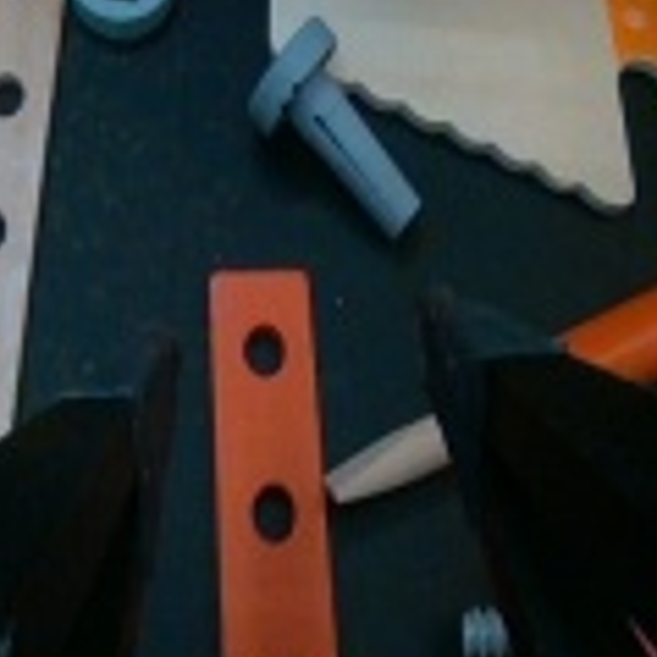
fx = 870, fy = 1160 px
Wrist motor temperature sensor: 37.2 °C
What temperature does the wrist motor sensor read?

The wrist motor sensor reads 37.2 °C.

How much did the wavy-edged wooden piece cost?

I can't tell its price from the photo.

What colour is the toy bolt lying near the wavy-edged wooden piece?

The toy bolt is greyish blue.

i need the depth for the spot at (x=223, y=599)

Around 24.0 centimetres

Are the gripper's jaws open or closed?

Open

